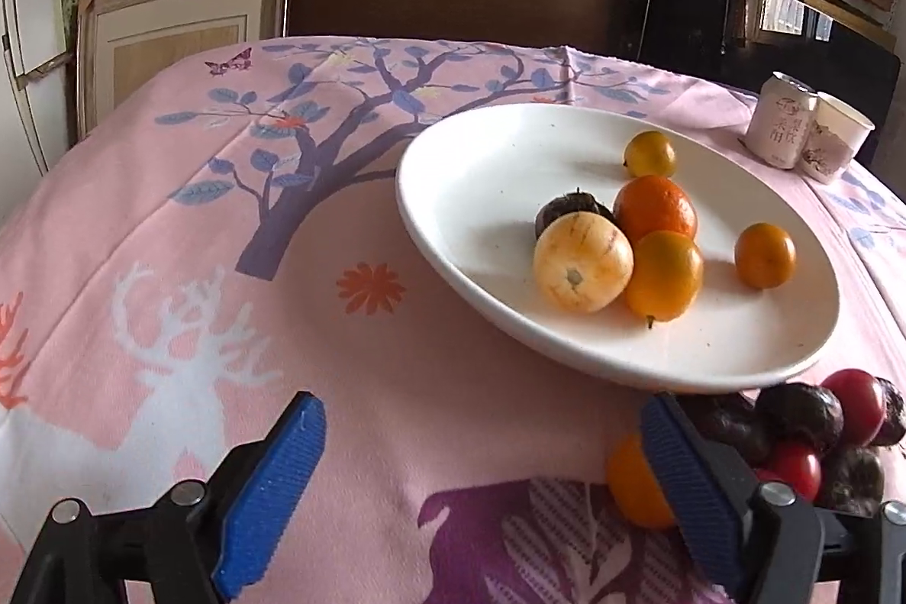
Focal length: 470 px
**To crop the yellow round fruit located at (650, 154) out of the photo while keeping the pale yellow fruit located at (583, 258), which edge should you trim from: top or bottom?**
top

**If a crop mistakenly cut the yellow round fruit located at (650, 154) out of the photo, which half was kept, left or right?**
left

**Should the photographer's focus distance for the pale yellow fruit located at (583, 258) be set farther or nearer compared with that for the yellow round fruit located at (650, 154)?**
nearer

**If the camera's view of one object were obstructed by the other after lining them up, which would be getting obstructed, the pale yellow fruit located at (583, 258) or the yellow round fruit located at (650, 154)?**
the yellow round fruit

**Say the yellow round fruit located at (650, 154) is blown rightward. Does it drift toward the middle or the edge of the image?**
the edge

